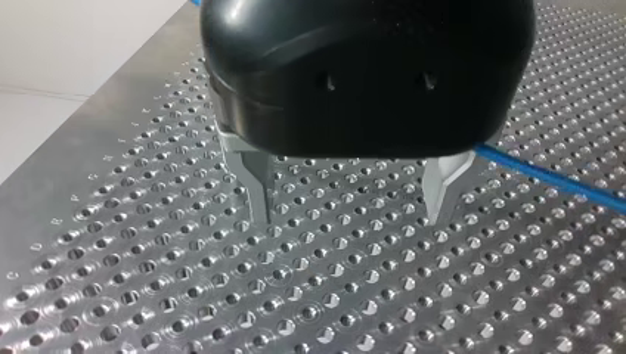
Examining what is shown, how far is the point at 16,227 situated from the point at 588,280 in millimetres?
329

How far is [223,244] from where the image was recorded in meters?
0.259

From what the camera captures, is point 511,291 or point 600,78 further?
point 600,78

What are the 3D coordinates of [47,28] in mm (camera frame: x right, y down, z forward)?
(-793, -477, 1319)

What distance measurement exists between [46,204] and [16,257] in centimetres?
4.0

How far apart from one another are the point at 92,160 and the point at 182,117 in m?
0.074

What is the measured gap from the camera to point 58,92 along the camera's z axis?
1474 mm

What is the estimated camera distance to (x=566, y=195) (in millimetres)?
316

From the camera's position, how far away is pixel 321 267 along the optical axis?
0.252 meters

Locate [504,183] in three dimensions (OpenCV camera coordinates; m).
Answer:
(0.132, -0.005, 0.319)

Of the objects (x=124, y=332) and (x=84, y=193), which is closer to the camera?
(x=124, y=332)

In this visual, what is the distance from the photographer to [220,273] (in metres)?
0.243

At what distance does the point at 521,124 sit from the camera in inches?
14.87

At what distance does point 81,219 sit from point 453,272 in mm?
218

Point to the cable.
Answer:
(551, 177)

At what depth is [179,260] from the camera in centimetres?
24.7

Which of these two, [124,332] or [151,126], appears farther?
[151,126]

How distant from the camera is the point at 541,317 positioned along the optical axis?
241 millimetres
